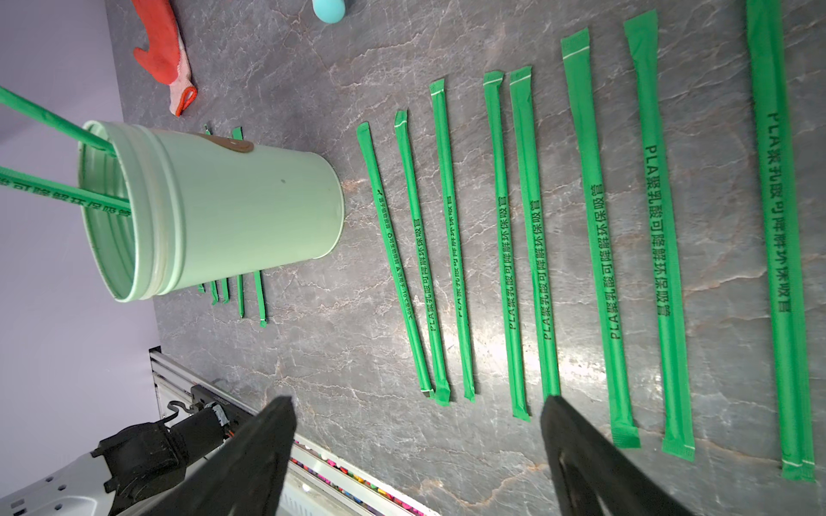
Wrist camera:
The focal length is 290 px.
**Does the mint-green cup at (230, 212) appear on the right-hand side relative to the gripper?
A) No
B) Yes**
A) No

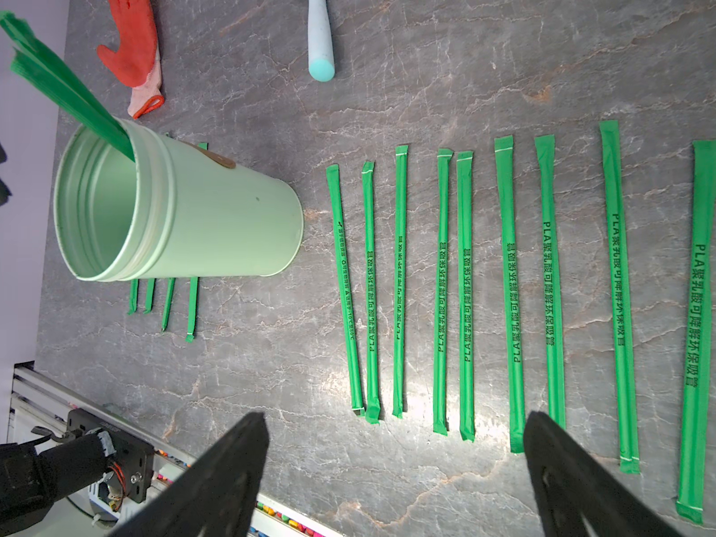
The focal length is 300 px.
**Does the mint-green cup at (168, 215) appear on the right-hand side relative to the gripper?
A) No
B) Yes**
A) No

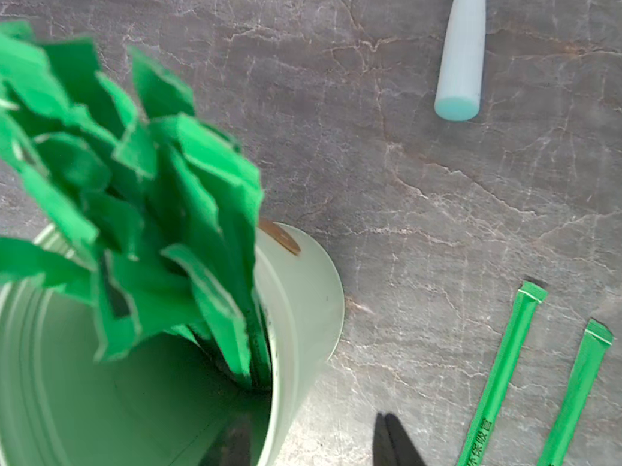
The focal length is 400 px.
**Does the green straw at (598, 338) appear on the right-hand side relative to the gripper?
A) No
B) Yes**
B) Yes

